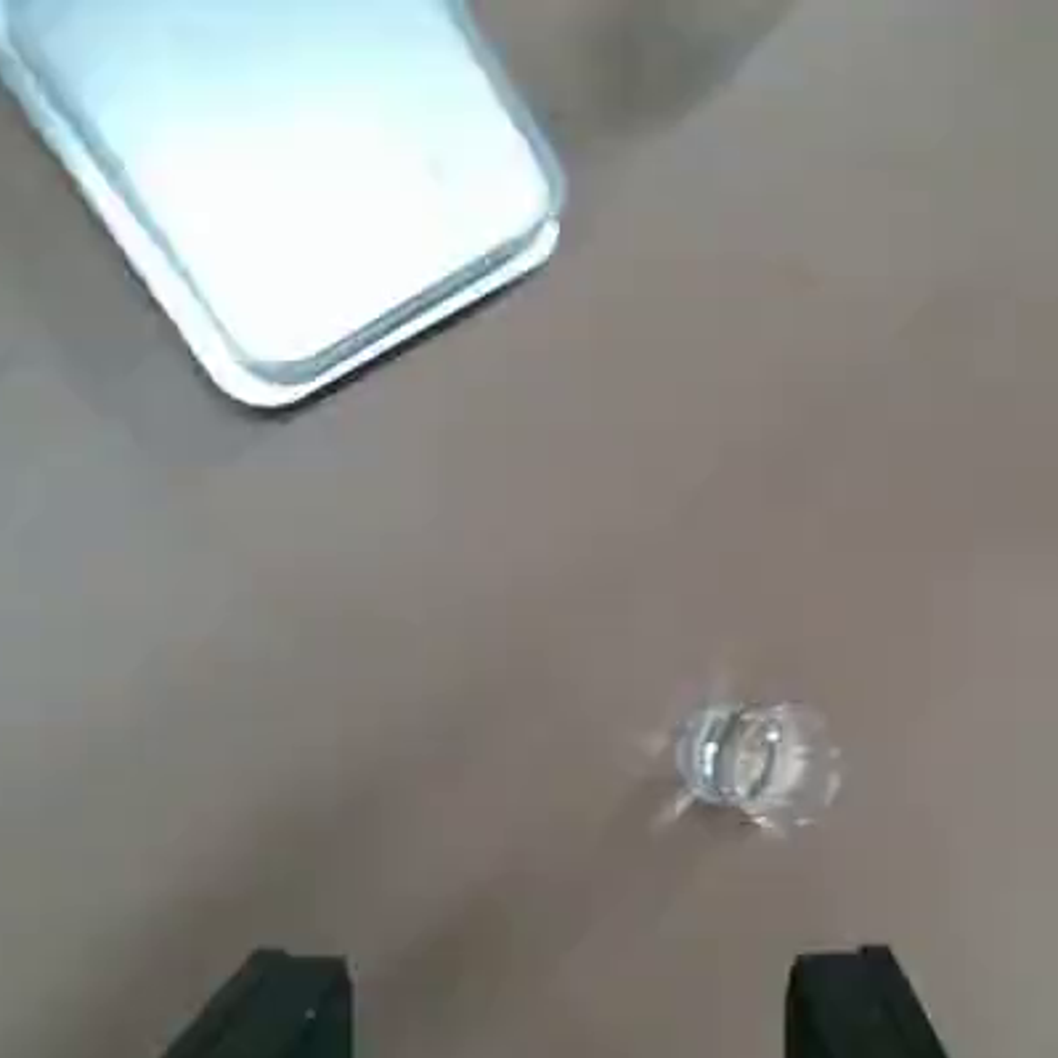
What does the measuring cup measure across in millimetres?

57

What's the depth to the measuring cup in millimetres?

452

